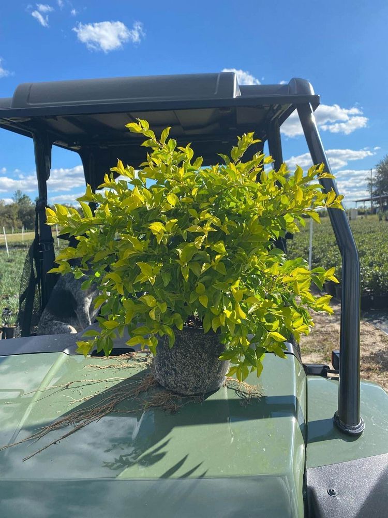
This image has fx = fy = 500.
Input: The speckled gray pot located at x=190, y=362 is how far from the vertical black post located at x=349, y=290 in meters?
Output: My estimate is 0.60 meters.
Input: If you stretched a string from the plant foliage located at x=197, y=250 straight to point x=22, y=386, how long would it be in meters?
Output: Close to 0.91 meters.
Input: Estimate how far point x=253, y=216 lies from point x=69, y=225 in the physical scene. Use meters.
Output: Roughly 0.60 meters.
Input: So how far away from us is the speckled gray pot located at x=190, y=362 in this picture in meters?
Output: Maybe 1.74 meters.
Input: Let me know the depth of point x=253, y=216. Use meters.
Output: Point x=253, y=216 sits about 1.57 meters away.
Input: How far does the camera sit from the vertical black post located at x=349, y=290 in meters?
Output: About 1.72 meters.
Input: I'd like to know which is nearer the camera: the plant foliage or point x=22, y=386.
Output: The plant foliage sits closer.
Input: Let me know the depth of point x=69, y=225. Use meters.
Output: About 1.64 meters.
